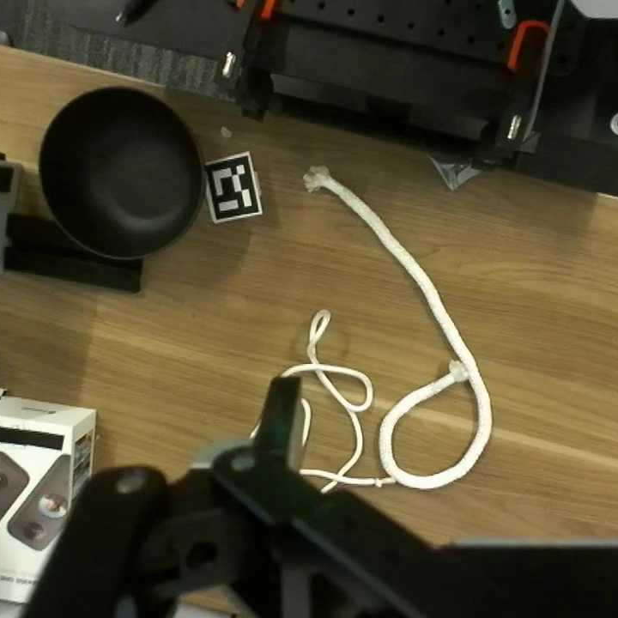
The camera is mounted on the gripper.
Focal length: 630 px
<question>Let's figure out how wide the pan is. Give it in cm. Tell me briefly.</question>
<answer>Around 16.6 centimeters across.</answer>
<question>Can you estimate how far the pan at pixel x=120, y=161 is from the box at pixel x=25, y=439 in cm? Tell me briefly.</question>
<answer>Somewhere around 33.1 centimeters.</answer>
